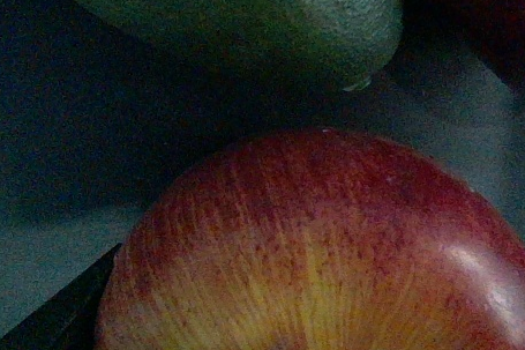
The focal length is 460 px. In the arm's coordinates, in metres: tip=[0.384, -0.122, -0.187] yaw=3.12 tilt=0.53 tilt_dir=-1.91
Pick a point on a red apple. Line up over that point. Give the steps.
Red apple: pixel (322, 272)
Where the gripper would land: (311, 263)
Error right in the picture ≈ -0.009 m (as if seen from straight overhead; perspective puts the point's pixel right of the landing spot)
Error up in the picture ≈ 0.009 m
Picture right, in the arm's axes = (cos(yaw), sin(yaw)) = (cos(3.12), sin(3.12)) = (-1.000, 0.022)
Picture up, in the arm's axes = (-sin(yaw), cos(yaw)) = (-0.022, -1.000)
Move = error right * picture right + error up * picture up = -0.009 * (-1.000, 0.022) + 0.009 * (-0.022, -1.000) = (0.009, -0.009) m
Goal = tip + move = (0.384, -0.122) + (0.009, -0.009) = (0.393, -0.131) m
Length of the move = sqrt(0.009^2 + (-0.009)^2) = 0.013 m
Lined up to begin with (within 0.02 m)? 0.013 < 0.02, so yes
